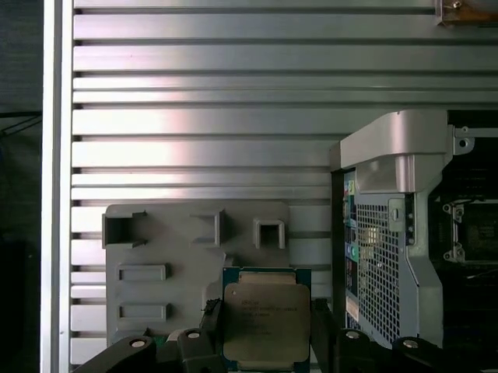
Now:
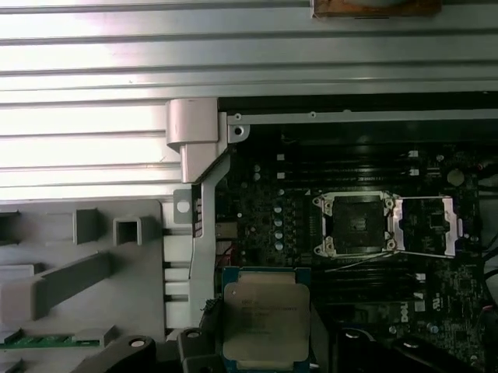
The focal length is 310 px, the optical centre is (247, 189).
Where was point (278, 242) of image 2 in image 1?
hidden
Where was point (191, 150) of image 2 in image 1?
[418, 160]
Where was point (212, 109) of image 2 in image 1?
[442, 122]
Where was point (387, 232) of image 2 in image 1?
out of view
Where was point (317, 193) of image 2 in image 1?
[447, 200]
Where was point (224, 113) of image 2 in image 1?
[451, 126]
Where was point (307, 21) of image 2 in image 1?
[431, 29]
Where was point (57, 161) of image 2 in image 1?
[184, 162]
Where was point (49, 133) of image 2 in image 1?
[175, 134]
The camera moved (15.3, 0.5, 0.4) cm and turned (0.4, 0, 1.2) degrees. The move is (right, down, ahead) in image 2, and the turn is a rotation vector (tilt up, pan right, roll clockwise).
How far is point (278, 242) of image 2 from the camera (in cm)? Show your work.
Match in image 1: hidden, so can't triangulate
Depth ≈ 34.3 cm
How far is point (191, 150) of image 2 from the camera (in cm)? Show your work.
Match in image 1: (418, 160)
Lens distortion: small
Without the rotation = (418, 160) rotated by (-0.4, 0, -1.2) degrees = (417, 159)
Parallax in x = 417 - 191 = 226 px
Pixels from centre = 417 - 247 = 170 px
Depth = (focal length × move right - pixels from centre × move ahead) / parallax = (310 × 15.3 - 170 × 0.4) / 226 = (4743 - 68) / 226 = 4675 / 226 = 20.7 cm
